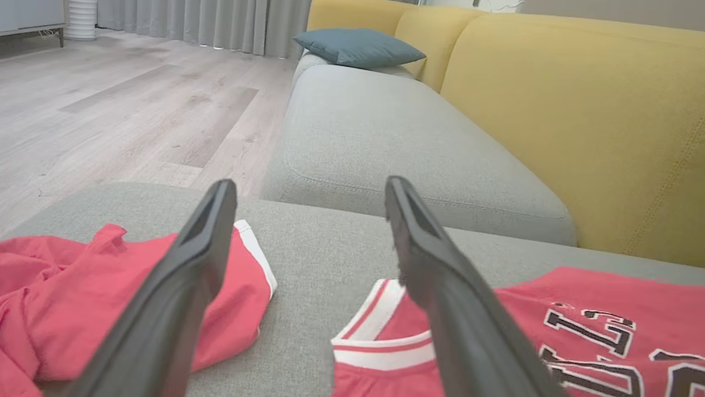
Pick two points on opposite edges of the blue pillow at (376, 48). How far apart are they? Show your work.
Real size ≈ 54.8 cm
Opposite edges: (303, 46), (418, 50)
Size in the image = √((418 − 303)² + (50 − 46)²) = 115 px
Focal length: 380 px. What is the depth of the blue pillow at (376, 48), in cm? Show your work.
Distance = focal length × real size / size in the image = 380 × 54.8 / 115 = 181.1 cm
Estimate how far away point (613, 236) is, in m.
0.633
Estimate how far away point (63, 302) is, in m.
0.241
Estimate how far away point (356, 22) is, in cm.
273.6
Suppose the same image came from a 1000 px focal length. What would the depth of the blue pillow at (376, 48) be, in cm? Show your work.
Distance = focal length × real size / size in the image = 1000 × 54.8 / 115 = 476.5 cm
